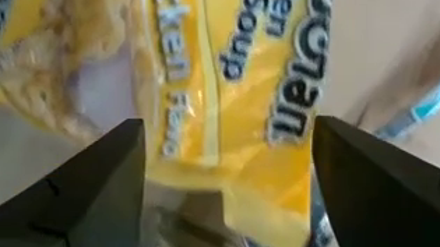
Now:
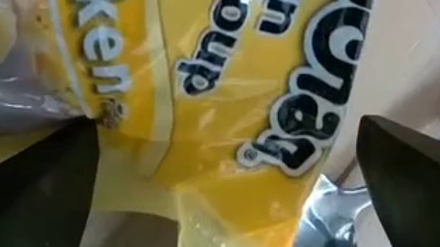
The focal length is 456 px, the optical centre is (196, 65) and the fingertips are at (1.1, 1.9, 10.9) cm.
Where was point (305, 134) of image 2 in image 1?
[299, 104]
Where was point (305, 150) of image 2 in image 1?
[302, 119]
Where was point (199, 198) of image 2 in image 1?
[236, 171]
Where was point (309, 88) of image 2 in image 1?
[299, 71]
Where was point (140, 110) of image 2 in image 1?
[196, 89]
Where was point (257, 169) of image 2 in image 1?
[275, 141]
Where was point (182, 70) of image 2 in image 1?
[221, 60]
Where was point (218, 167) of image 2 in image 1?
[251, 137]
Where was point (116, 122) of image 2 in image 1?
[182, 98]
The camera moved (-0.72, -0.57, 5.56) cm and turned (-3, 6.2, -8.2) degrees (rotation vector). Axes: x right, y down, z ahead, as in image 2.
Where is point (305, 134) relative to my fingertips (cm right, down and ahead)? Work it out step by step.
In image 1: (299, 104)
Lens distortion: small
With the camera's turn undone = (299, 104) rotated by (3, -6.2, 8.2) degrees = (243, 90)
Disparity in x = 243 - 305 = -62 px
Pixels from centre = 243 - 196 = 47 px
Depth = (focal length * move right - pixels from centre * move ahead) / disparity = (456 * (-0.72) - 47 * 5.56) / (-62) = (-328.32 - 261.32) / (-62) = -589.64 / (-62) = 9.5 cm
Right of the camera = (x - centre x) * depth / focal length = (305 - 196) * 9.5 / 456 = 2.3 cm
Down from the camera = (y - centre y) * depth / focal length = (134 - 65) * 9.5 / 456 = 1.4 cm
Offset = (right, down, depth) - fingertips = (2.3, 1.4, 9.5) - (1.1, 1.9, 10.9) = (1.2, -0.5, -1.4) cm
Is that point where the fingertips would close? yes
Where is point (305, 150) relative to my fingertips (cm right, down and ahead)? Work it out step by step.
In image 1: (302, 119)
Lens distortion: small
With the camera's turn undone = (302, 119) rotated by (3, -6.2, 8.2) degrees = (244, 105)
Disparity in x = 244 - 305 = -61 px
Pixels from centre = 244 - 196 = 48 px
Depth = (focal length * move right - pixels from centre * move ahead) / disparity = (456 * (-0.72) - 48 * 5.56) / (-61) = (-328.32 - 266.88) / (-61) = -595.2 / (-61) = 9.8 cm
Right of the camera = (x - centre x) * depth / focal length = (305 - 196) * 9.8 / 456 = 2.3 cm
Down from the camera = (y - centre y) * depth / focal length = (150 - 65) * 9.8 / 456 = 1.8 cm
Offset = (right, down, depth) - fingertips = (2.3, 1.8, 9.8) - (1.1, 1.9, 10.9) = (1.2, -0.1, -1.1) cm
Is that point where the fingertips would close? yes
